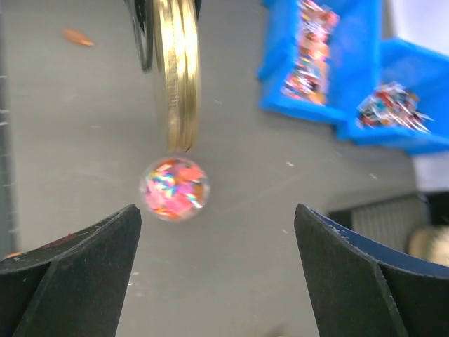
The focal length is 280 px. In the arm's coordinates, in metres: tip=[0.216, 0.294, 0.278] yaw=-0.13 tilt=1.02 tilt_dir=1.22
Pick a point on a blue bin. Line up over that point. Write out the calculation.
Blue bin: pixel (353, 62)
Going straight down, the gripper lands at: (163, 204)
Gap right in the picture ≈ 0.294 m
Gap up in the picture ≈ 0.230 m
Picture right, in the arm's axes = (cos(yaw), sin(yaw)) = (cos(-0.13), sin(-0.13)) = (0.992, -0.130)
Picture up, in the arm's axes = (-sin(yaw), cos(yaw)) = (0.130, 0.992)
Move = gap right · picture right + gap up · picture up = 0.294 · (0.992, -0.130) + 0.230 · (0.130, 0.992) = (0.322, 0.190) m
New position = tip + move = (0.216, 0.294) + (0.322, 0.190) = (0.538, 0.484) m
Distance to move = √(0.322² + 0.190²) = 0.374 m
Lined up before moving (within 0.02 m)? 0.374 ≥ 0.02, so no
